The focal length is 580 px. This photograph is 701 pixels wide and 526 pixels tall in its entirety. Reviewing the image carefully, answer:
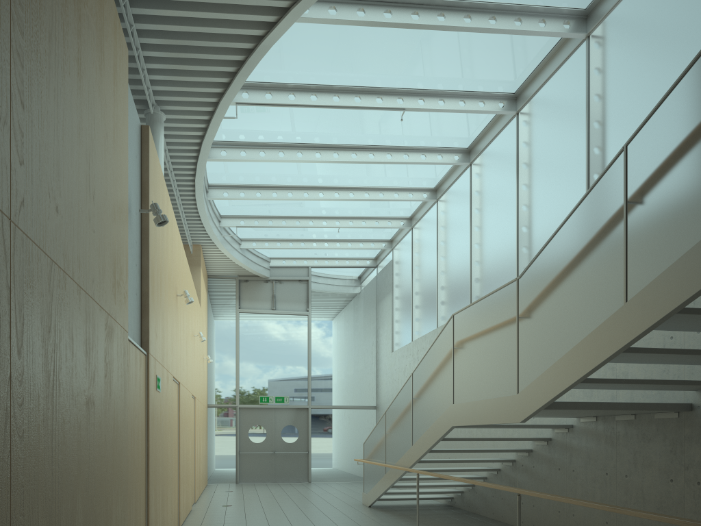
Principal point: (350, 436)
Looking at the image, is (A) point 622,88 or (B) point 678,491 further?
(A) point 622,88

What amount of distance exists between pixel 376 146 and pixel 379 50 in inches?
101

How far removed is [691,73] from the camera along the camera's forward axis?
3097mm

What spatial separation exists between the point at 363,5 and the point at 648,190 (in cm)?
446

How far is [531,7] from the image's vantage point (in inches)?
253

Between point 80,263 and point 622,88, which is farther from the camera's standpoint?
point 622,88

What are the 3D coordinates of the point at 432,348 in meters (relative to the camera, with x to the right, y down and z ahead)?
(1.01, -1.09, 7.20)

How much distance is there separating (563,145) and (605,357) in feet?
15.3

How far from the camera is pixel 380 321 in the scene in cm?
1612

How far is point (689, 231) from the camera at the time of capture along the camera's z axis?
10.2ft

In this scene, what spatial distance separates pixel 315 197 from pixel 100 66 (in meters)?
8.24

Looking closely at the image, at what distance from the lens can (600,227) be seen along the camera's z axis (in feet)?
12.7

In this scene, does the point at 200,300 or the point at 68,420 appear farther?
the point at 200,300

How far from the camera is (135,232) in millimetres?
4994

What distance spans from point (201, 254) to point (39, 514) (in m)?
11.8

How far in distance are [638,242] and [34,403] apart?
3383mm

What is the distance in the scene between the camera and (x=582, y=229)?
408 cm

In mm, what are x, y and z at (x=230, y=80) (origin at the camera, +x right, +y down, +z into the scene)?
(-1364, -4047, 6602)

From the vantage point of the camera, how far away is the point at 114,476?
12.4 ft

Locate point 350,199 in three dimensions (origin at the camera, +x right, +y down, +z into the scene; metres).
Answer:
(0.01, -4.63, 11.34)

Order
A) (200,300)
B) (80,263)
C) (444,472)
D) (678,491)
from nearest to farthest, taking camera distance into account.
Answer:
(80,263), (678,491), (444,472), (200,300)

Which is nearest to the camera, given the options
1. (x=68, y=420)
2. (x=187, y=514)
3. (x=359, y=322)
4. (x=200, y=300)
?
(x=68, y=420)

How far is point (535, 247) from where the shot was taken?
784 centimetres
